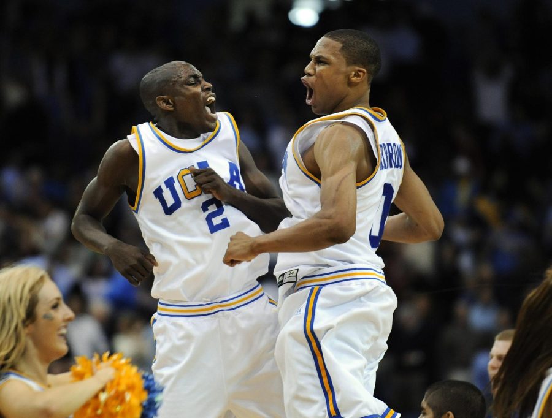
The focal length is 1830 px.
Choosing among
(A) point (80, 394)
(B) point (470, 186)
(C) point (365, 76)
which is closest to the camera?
(A) point (80, 394)

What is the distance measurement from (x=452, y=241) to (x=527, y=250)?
0.93 meters

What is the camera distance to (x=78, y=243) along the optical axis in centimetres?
2245

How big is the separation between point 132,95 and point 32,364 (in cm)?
1717

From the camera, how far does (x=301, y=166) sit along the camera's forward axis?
8.71 metres

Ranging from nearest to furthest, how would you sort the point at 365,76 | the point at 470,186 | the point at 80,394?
the point at 80,394
the point at 365,76
the point at 470,186

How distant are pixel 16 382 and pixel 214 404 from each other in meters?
2.22

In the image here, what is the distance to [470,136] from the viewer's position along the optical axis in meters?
25.0

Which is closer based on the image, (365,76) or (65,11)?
(365,76)

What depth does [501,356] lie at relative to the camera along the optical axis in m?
10.3

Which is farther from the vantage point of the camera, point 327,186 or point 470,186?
point 470,186

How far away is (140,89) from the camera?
998 centimetres

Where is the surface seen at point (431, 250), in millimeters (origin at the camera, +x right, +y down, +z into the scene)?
(1867, 504, 21937)

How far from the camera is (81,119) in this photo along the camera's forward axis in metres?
25.2

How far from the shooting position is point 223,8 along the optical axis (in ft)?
90.4

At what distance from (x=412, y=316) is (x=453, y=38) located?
893 cm

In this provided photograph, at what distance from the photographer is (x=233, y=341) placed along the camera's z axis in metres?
9.41

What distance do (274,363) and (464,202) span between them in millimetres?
13894

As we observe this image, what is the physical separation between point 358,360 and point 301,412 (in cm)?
37

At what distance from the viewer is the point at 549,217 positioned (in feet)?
73.4

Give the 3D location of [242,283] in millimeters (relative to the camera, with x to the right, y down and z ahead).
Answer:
(-177, 394, 9648)

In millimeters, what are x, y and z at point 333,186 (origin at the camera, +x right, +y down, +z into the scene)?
(259, -100, 8148)

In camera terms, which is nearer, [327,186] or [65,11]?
[327,186]
